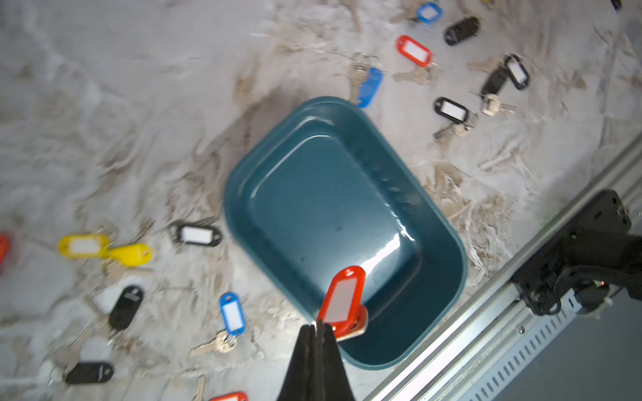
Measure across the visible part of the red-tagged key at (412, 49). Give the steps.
Physical size ~ 4.9 cm
Opposite edges: (397, 39), (430, 62)
Size in the image = sqrt((430 - 397)**2 + (62 - 39)**2) = 40 px
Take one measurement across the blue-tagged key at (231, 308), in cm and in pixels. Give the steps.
Physical size ~ 4.9 cm
Opposite edges: (227, 293), (238, 335)
Size in the image = sqrt((238 - 227)**2 + (335 - 293)**2) = 43 px
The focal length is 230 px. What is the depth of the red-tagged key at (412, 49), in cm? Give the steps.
Depth = focal length * physical size / size in the image = 230 * 4.9 / 40 = 28.2 cm
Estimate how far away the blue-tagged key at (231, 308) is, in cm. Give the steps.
Depth = focal length * physical size / size in the image = 230 * 4.9 / 43 = 26.2 cm
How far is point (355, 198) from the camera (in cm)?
27.7
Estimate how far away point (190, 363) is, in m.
0.262
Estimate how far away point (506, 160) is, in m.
0.311
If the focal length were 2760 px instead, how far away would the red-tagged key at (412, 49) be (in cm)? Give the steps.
Depth = focal length * physical size / size in the image = 2760 * 4.9 / 40 = 338.1 cm
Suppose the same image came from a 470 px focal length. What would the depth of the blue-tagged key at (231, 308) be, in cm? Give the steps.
Depth = focal length * physical size / size in the image = 470 * 4.9 / 43 = 53.6 cm
